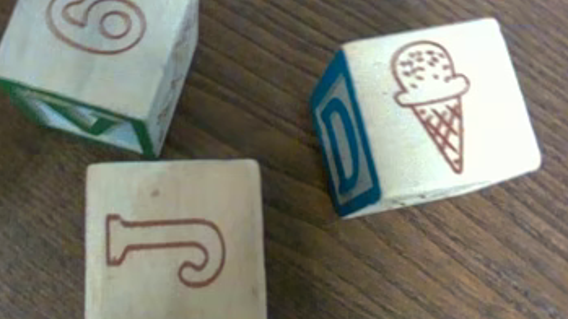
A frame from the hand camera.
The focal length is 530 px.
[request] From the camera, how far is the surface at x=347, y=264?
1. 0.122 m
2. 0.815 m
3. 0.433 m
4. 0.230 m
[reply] 1
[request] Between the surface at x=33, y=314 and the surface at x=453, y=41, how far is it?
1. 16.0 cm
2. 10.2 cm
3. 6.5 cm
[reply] 2
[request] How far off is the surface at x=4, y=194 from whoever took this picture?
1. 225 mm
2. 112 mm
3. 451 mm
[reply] 2
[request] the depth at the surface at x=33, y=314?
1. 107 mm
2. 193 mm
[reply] 1
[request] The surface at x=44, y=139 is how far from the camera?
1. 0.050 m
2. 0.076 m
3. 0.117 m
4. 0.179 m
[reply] 3
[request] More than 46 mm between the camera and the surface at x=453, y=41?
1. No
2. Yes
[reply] 2
